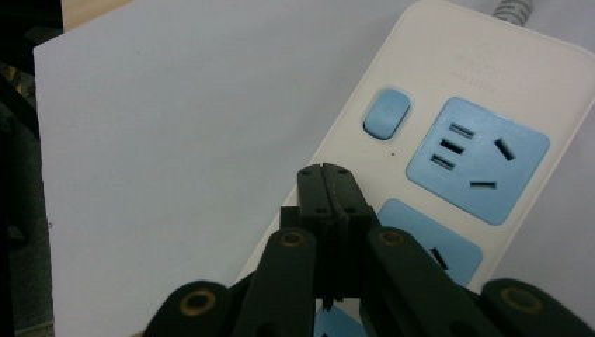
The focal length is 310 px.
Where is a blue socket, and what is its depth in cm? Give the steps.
Location: (476, 160)
Opposite edges: (452, 202), (500, 116)
Apparent size = sqrt((500 - 452)^2 + (202 - 116)^2) = 98 px
Physical size ≈ 3.3 cm
Distance from the camera = focal length * physical size / apparent size = 310 * 3.3 / 98 = 10.4 cm
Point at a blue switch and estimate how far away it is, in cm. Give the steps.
Location: (386, 113)
Opposite edges: (371, 135), (399, 92)
Apparent size = sqrt((399 - 371)^2 + (135 - 92)^2) = 51 px
Physical size ≈ 1.9 cm
Distance from the camera = focal length * physical size / apparent size = 310 * 1.9 / 51 = 11.5 cm
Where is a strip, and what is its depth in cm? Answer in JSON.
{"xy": [484, 106], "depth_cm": 10.3}
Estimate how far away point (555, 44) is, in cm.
10.2
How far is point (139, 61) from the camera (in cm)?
18.3
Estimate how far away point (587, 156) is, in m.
0.118
